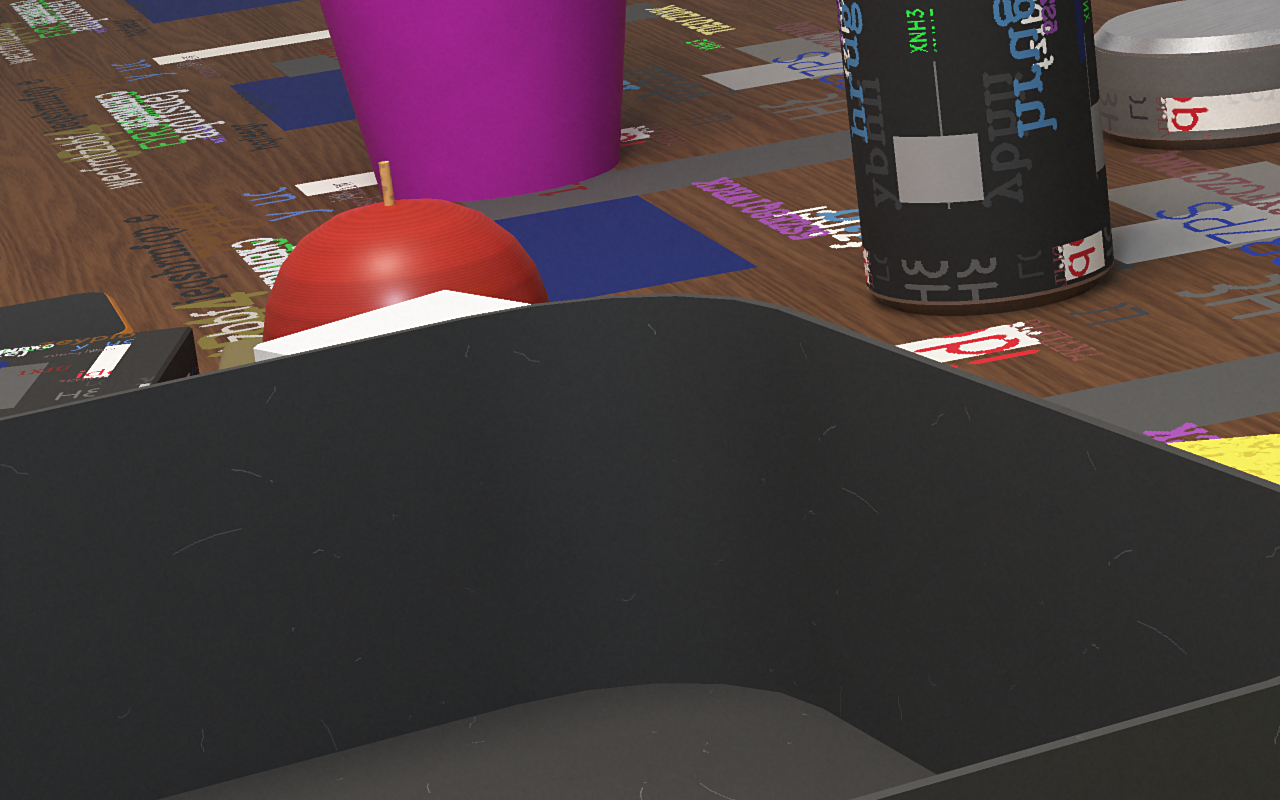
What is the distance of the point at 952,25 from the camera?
889 millimetres

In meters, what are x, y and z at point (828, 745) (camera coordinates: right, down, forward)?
(0.033, 0.060, 0.612)

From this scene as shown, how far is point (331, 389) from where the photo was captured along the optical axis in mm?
626

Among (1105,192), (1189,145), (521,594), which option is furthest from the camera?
(1189,145)

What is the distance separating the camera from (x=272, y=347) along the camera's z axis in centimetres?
75.2

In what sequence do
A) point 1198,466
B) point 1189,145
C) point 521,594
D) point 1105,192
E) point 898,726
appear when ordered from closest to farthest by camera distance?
point 1198,466 → point 898,726 → point 521,594 → point 1105,192 → point 1189,145

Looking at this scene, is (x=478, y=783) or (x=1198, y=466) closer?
(x=1198, y=466)

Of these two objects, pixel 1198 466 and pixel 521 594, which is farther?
pixel 521 594

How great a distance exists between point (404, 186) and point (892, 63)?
294mm

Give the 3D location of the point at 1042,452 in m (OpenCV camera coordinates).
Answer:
(0.061, 0.008, 0.534)

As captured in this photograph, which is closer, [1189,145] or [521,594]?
[521,594]

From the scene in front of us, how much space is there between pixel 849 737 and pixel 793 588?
0.03m

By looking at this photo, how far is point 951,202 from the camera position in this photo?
901mm

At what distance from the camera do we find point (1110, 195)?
1034mm

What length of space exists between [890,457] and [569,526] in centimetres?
8.6

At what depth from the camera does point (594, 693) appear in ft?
2.15

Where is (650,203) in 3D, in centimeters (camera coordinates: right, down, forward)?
(0.3, -6.2, 110.5)

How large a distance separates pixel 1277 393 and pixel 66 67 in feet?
2.83

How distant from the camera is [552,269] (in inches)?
40.52

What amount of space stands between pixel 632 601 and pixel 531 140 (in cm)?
50.4

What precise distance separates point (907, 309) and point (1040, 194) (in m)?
0.05

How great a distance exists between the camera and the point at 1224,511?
48.8 cm

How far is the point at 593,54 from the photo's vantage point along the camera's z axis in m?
1.14
